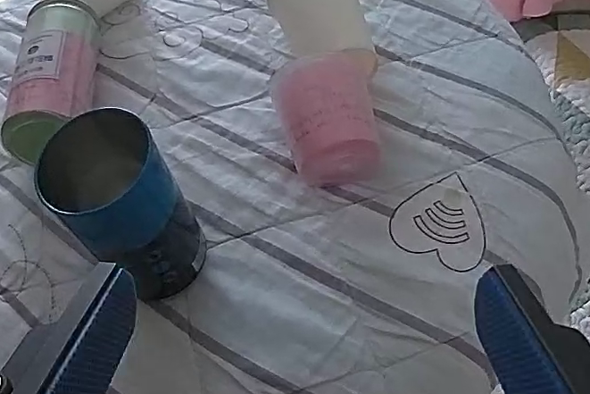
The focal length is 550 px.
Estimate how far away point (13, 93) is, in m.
0.36
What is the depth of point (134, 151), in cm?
28.2
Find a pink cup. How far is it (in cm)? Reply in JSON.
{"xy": [319, 94], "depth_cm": 34.3}
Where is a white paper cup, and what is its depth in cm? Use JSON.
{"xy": [314, 1], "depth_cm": 40.1}
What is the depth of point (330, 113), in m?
0.34
